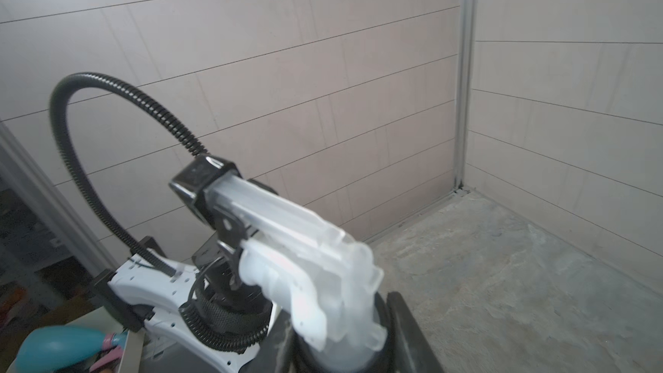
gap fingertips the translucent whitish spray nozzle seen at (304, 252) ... 2.6 centimeters
